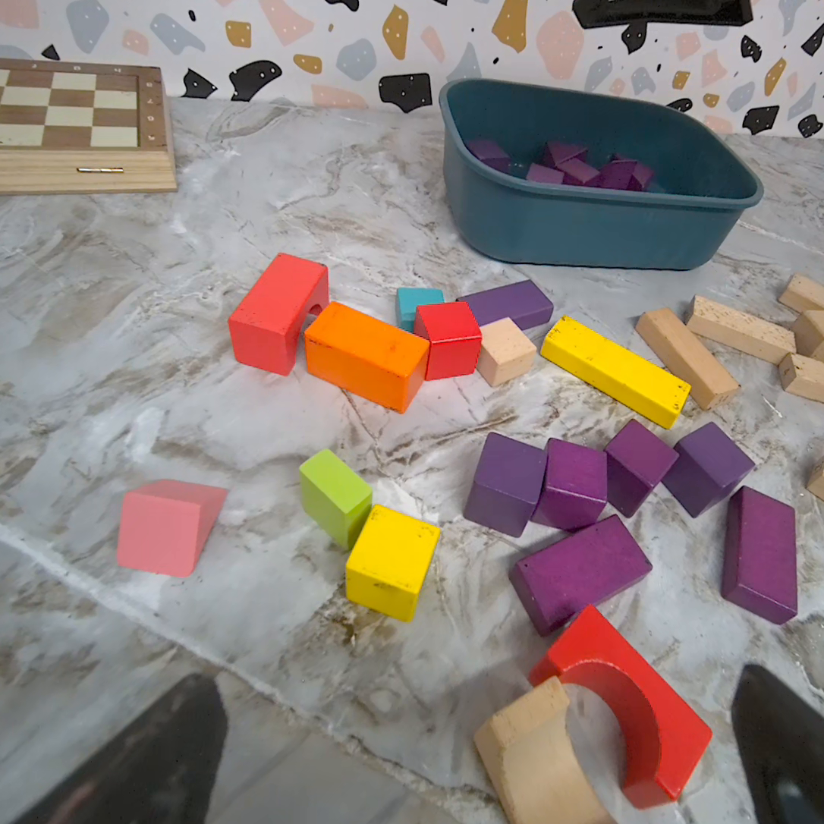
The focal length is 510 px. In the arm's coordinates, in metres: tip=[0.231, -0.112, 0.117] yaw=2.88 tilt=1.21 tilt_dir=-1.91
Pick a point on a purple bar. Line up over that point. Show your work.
Purple bar: at (580, 570)
Going straight down, the gripper lands at: (414, 790)
Error right in the image: about 0.065 m
Error up in the image: about 0.074 m
Image right, in the arm's axes = (cos(yaw), sin(yaw)) = (cos(2.88), sin(2.88)) = (-0.966, 0.259)
Image up, in the arm's axes = (-sin(yaw), cos(yaw)) = (-0.259, -0.966)
Move = error right * image right + error up * image up = 0.065 * (-0.966, 0.259) + 0.074 * (-0.259, -0.966) = (-0.082, -0.055) m
New position = tip + move = (0.231, -0.112) + (-0.082, -0.055) = (0.149, -0.167) m
Distance to move = sqrt((-0.082)^2 + (-0.055)^2) = 0.099 m
Lined up to begin with (within 0.02 m)? 0.099 >= 0.02, so no
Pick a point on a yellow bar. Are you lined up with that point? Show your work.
Yellow bar: at (605, 364)
Going straight down, the gripper lands at: (414, 790)
Error right in the image: about 0.100 m
Error up in the image: about 0.201 m
Image right, in the arm's axes = (cos(yaw), sin(yaw)) = (cos(2.88), sin(2.88)) = (-0.966, 0.259)
Image up, in the arm's axes = (-sin(yaw), cos(yaw)) = (-0.259, -0.966)
Move = error right * image right + error up * image up = 0.100 * (-0.966, 0.259) + 0.201 * (-0.259, -0.966) = (-0.149, -0.168) m
New position = tip + move = (0.231, -0.112) + (-0.149, -0.168) = (0.082, -0.280) m
Distance to move = sqrt((-0.149)^2 + (-0.168)^2) = 0.225 m
Lined up (within 0.02 m)? 0.225 >= 0.02, so no
